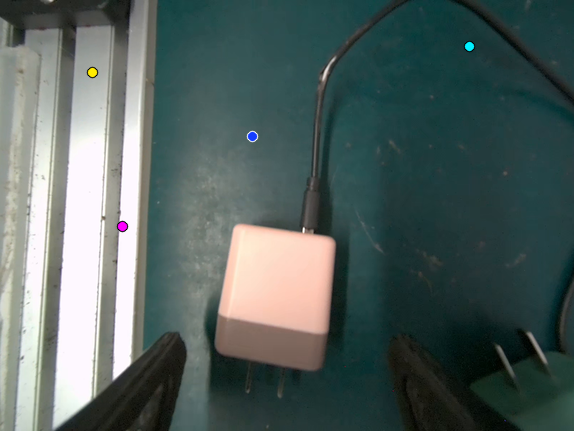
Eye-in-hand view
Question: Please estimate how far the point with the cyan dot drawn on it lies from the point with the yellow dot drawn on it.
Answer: The vector from the point with the cyan dot drawn on it to the point with the yellow dot drawn on it has a length of 19.0 centimetres.

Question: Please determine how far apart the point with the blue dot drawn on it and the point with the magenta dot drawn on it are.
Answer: The actual distance between the point with the blue dot drawn on it and the point with the magenta dot drawn on it is close to 7.7 centimetres.

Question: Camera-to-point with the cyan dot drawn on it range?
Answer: The point with the cyan dot drawn on it lies at roughly 11.8 centimetres from the camera.

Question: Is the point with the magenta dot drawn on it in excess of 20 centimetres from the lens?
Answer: No.

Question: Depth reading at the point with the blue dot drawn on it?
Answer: The range from the camera to the point with the blue dot drawn on it is 11.9 centimetres.

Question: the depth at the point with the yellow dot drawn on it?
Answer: From where the picture was taken, the point with the yellow dot drawn on it is about 12.1 centimetres away.

